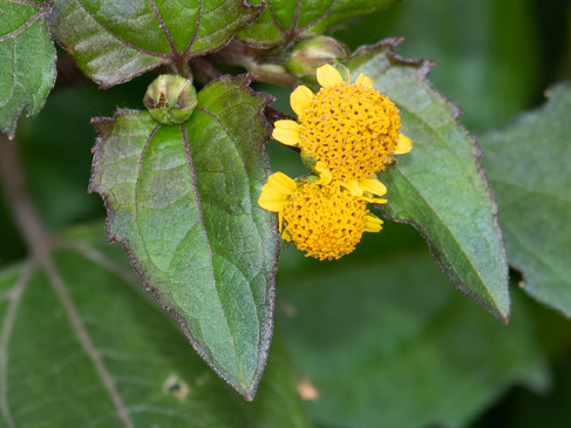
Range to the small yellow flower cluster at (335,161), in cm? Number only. 15.8
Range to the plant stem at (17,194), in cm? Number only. 19.5
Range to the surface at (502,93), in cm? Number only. 24.3
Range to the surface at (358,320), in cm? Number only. 22.0
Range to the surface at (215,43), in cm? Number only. 16.7
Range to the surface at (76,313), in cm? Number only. 18.2
